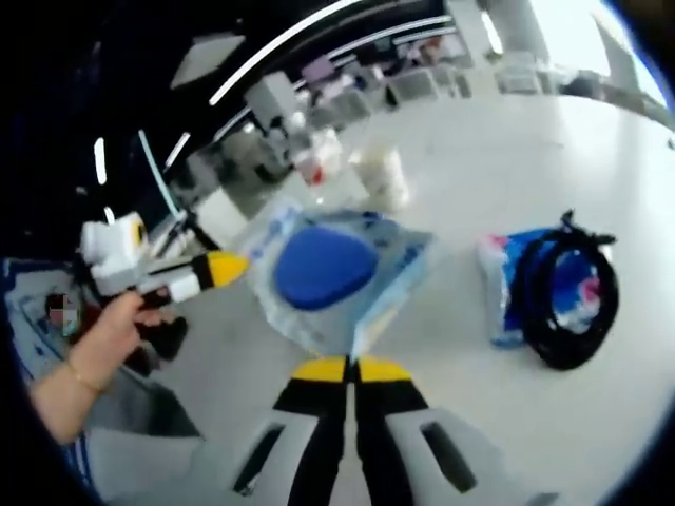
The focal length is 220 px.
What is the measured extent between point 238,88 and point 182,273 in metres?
5.719

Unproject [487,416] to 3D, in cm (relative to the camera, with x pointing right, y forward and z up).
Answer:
(9.6, 10.2, -10.8)

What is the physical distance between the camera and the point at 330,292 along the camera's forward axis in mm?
154

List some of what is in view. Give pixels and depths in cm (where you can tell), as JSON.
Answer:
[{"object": "tabletop", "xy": [496, 159], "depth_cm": 28.5}, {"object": "small packet", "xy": [501, 290], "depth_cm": 13.8}, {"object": "bag", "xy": [338, 276], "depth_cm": 15.9}, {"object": "coiled black cable", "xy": [565, 306]}]

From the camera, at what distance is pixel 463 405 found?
0.383ft

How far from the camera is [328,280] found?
161 millimetres

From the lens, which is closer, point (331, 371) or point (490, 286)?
point (331, 371)

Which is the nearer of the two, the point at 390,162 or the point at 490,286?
the point at 490,286

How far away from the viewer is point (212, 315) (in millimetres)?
333

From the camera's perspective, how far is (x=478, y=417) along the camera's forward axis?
0.343 feet

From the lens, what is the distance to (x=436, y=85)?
1545 millimetres

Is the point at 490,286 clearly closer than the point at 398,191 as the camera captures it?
Yes

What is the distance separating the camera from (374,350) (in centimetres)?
18.1

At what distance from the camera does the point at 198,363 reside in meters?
0.263

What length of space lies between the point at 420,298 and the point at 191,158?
609.7 cm

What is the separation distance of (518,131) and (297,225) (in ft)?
1.616

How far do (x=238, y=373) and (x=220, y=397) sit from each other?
4.4cm

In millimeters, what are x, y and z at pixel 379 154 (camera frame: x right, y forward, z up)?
(46, 294, 149)
